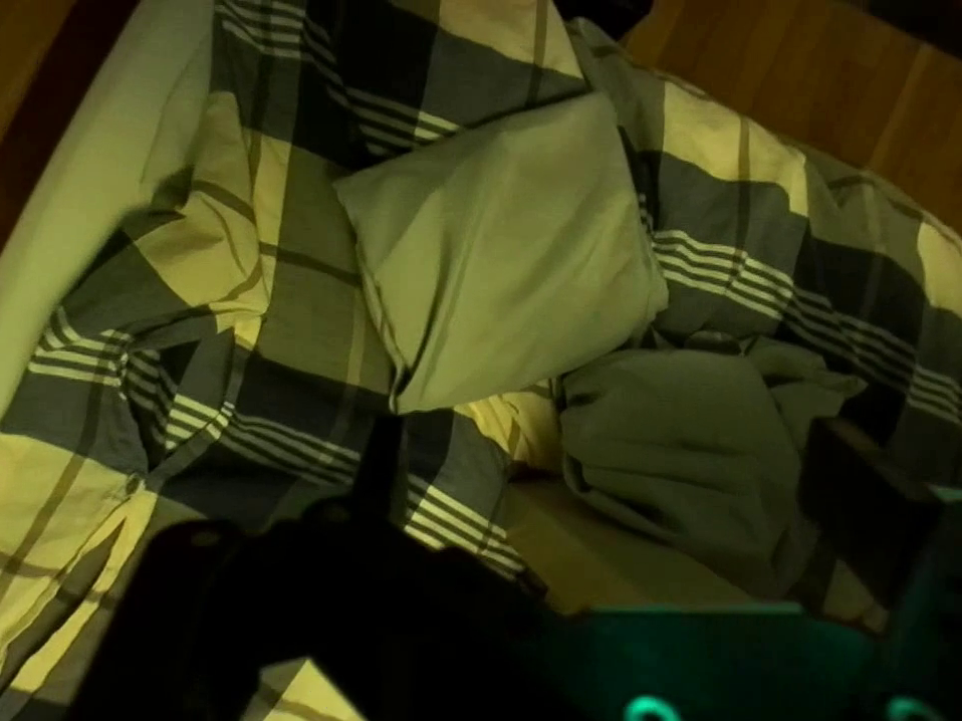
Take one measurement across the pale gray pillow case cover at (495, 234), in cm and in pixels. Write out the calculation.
Actual size ~ 18.0 cm
Endpoints: (465, 131), (539, 380)
Size in pixels = sqrt((539 - 465)**2 + (380 - 131)**2) = 260 px
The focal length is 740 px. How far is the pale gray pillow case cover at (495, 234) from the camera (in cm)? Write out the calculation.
Distance = focal length * actual size / size in pixels = 740 * 18.0 / 260 = 51.2 cm
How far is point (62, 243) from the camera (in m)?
0.503
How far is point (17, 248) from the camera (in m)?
0.506
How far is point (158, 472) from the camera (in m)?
0.508
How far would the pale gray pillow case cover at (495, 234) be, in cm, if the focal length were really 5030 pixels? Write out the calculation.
Distance = focal length * actual size / size in pixels = 5030 * 18.0 / 260 = 348.2 cm
